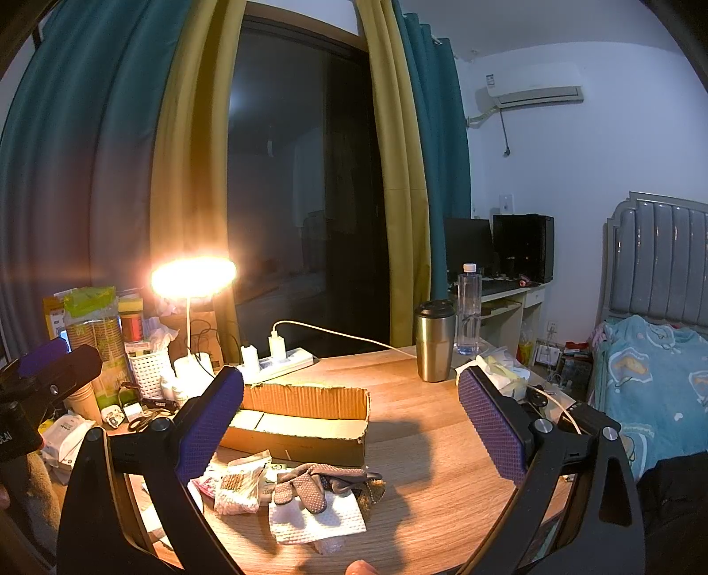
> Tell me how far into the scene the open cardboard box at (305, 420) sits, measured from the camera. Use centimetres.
Depth: 44.3 cm.
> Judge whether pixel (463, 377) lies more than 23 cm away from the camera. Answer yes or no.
No.
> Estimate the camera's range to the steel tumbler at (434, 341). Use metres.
0.521 m from the camera.
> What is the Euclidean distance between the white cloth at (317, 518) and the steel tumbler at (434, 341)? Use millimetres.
I get 396 mm.
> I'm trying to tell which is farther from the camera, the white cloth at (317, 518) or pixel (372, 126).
Pixel (372, 126) is the more distant one.
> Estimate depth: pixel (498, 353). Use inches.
Pixel (498, 353) sits about 21.3 in away.
